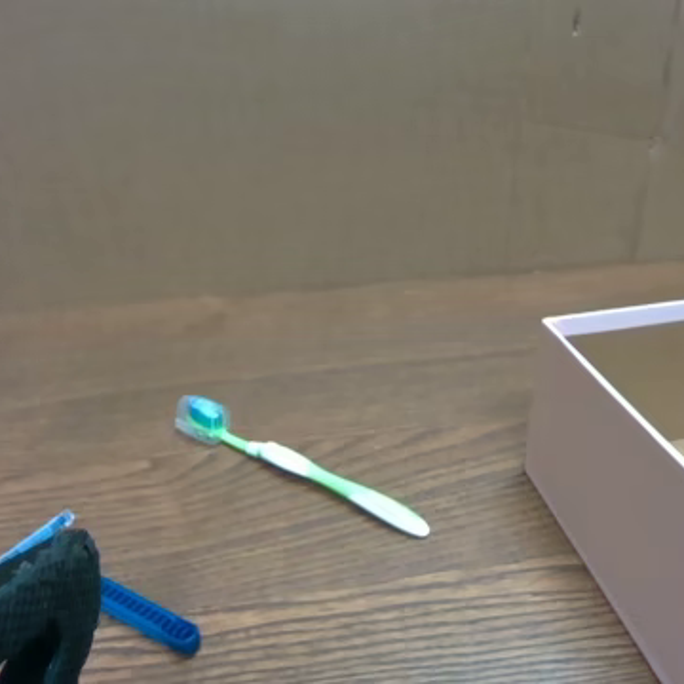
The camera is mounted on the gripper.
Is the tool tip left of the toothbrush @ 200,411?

No

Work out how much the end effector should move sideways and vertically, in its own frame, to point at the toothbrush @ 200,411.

13.2 centimetres to the left, 13.9 centimetres down

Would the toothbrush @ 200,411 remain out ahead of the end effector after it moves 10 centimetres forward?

Yes

